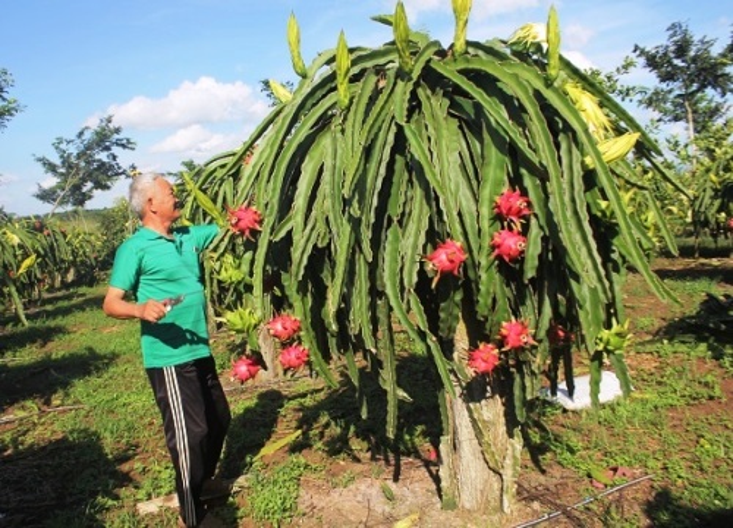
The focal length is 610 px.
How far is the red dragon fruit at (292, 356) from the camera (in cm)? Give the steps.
Endpoints: (278, 357), (309, 357)
Actual span ≈ 12.5 cm
Apparent span = 309 - 278 = 31 px
Distance = focal length · actual span / apparent span = 610 · 12.5 / 31 = 246.0 cm
